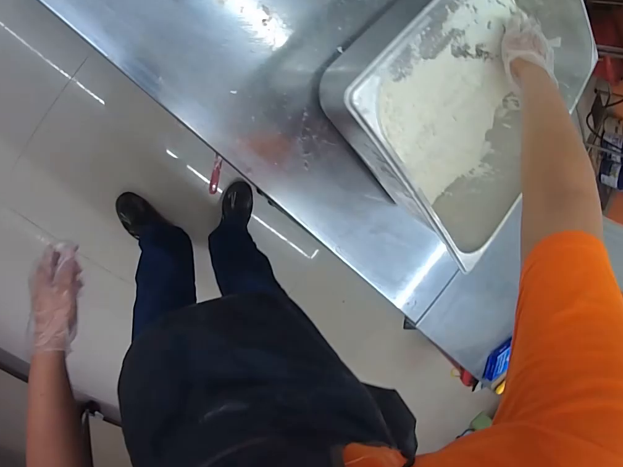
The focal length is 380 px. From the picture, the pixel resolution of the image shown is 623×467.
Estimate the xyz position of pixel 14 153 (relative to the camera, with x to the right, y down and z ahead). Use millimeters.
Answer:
(-903, -241, 877)

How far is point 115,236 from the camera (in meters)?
1.203

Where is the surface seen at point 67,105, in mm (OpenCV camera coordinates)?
(-746, -392, 940)

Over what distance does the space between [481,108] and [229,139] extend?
1.423ft

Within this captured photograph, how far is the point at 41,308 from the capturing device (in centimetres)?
39.4

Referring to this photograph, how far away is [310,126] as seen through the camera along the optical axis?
0.471 metres

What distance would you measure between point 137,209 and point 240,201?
35.5cm

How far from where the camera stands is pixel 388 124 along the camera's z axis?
460mm

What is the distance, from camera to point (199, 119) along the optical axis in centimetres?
40.3

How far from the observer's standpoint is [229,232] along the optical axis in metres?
1.286

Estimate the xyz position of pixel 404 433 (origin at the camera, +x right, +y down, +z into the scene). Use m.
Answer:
(0.144, 0.304, 0.507)

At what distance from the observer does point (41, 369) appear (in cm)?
36.9

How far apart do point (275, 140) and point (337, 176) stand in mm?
108

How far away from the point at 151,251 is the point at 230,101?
814 millimetres

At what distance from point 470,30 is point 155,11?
1.609 feet

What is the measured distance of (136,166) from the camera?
1194mm

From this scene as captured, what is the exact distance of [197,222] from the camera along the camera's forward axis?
4.121 feet
